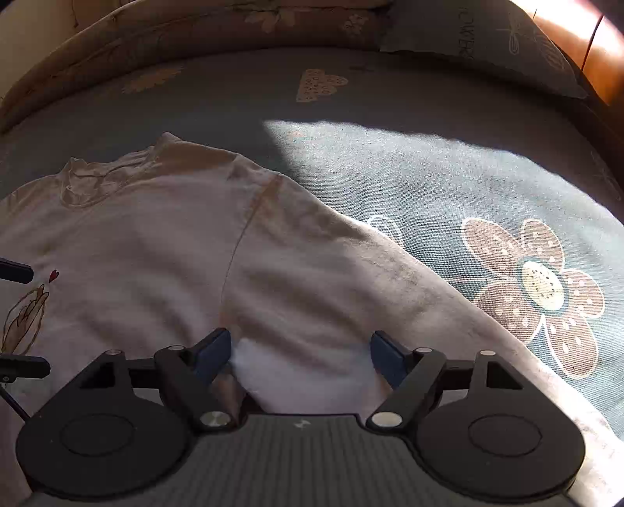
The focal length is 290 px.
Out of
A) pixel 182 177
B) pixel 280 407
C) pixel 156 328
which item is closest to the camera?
pixel 280 407

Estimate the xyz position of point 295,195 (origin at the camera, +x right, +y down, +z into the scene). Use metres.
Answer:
(-0.005, -0.055, 0.213)

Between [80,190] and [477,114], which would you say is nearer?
[80,190]

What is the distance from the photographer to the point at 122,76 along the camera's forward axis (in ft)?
1.776

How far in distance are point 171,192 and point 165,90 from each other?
1.071 feet

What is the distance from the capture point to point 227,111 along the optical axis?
0.313 meters

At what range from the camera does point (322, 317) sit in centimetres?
16.2

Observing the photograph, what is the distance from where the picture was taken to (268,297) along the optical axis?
6.66 inches

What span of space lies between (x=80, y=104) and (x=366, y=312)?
0.798 m

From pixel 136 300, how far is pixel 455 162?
299 mm

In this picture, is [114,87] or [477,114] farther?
[114,87]

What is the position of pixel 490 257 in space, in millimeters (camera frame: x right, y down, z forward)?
(138, -8, 182)

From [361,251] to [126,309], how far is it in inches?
6.38

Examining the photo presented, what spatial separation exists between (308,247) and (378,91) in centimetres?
28.0

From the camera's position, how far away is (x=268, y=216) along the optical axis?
0.673ft

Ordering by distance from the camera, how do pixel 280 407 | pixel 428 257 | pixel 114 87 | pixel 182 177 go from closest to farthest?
pixel 280 407 < pixel 428 257 < pixel 182 177 < pixel 114 87

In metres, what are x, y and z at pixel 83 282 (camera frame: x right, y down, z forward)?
(-0.175, 0.011, 0.185)

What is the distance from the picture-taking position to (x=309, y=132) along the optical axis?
10.71 inches

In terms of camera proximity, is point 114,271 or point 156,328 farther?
point 114,271

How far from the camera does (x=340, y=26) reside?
442mm

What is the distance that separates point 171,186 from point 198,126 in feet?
0.377

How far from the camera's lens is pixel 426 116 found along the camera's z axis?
29.2 centimetres

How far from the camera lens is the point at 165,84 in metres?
0.422
